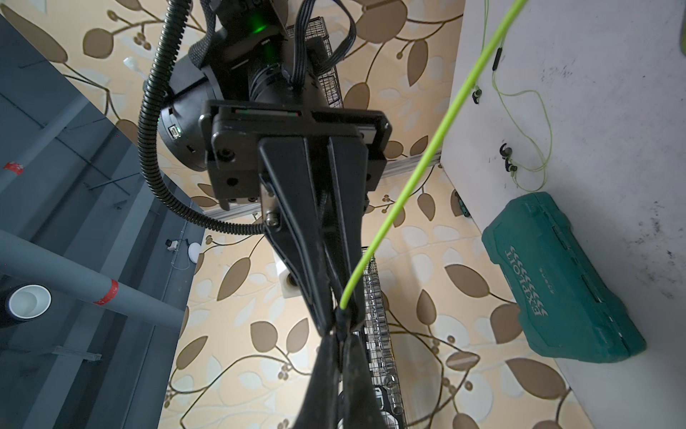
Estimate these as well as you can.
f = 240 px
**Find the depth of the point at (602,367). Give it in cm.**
About 38.2 cm

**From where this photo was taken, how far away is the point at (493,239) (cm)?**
About 51.4 cm

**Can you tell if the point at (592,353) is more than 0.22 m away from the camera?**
Yes

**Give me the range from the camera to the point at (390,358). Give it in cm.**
About 45.0 cm

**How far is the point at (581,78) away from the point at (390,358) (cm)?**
About 49.7 cm

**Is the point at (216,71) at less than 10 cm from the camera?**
No

